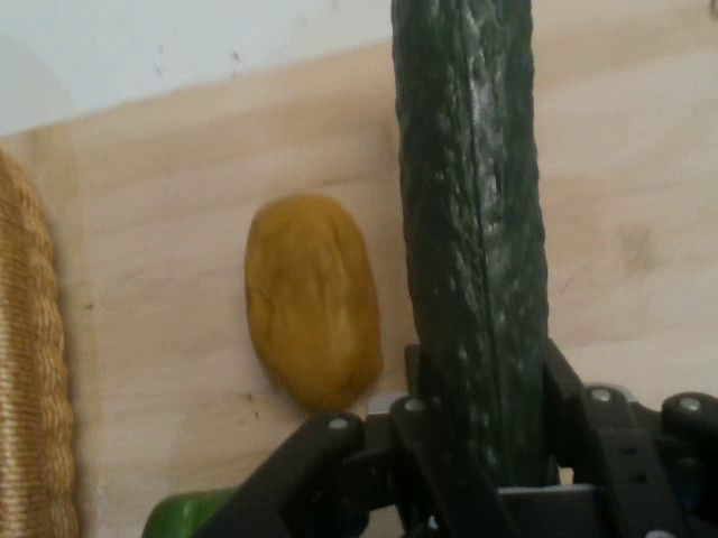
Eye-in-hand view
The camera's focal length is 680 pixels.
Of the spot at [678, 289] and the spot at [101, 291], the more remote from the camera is the spot at [101, 291].
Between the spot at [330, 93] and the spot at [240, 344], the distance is 13.0 cm.
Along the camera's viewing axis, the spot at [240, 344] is 31.9 cm out.
